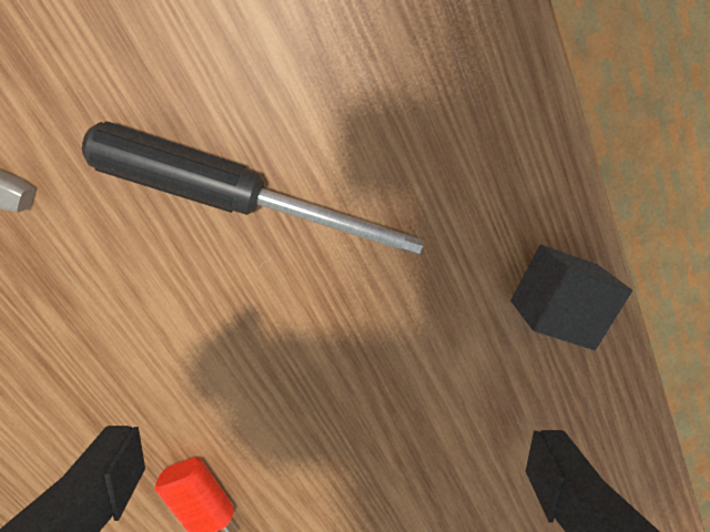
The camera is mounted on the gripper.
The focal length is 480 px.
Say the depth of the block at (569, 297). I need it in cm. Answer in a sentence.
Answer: From where the picture was taken, the block at (569, 297) is about 21.8 centimeters away.
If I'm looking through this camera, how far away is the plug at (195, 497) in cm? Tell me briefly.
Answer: The plug at (195, 497) is at a depth of 27.7 centimeters.
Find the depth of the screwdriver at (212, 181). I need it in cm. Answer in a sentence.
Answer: The picture puts the screwdriver at (212, 181) at a depth of 20.7 centimeters.
